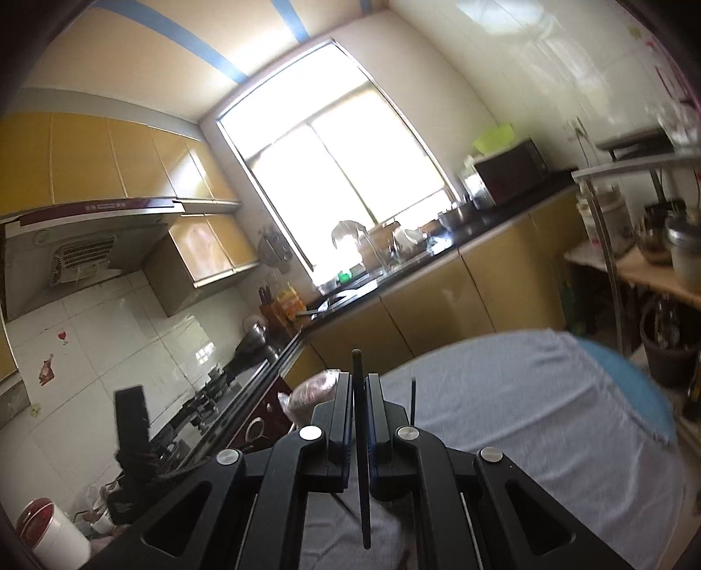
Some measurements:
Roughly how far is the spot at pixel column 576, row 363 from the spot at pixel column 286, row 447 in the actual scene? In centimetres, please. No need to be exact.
Looks like 53 cm.
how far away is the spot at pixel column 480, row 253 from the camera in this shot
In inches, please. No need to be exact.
Around 44 in.
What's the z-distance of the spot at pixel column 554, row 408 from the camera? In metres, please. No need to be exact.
About 0.34 m from the camera.
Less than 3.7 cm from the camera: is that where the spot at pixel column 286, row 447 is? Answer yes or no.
No.
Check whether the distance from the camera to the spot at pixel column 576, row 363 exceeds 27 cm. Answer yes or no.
Yes.
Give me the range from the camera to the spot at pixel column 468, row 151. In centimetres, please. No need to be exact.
The camera is 145 cm from the spot at pixel column 468, row 151.
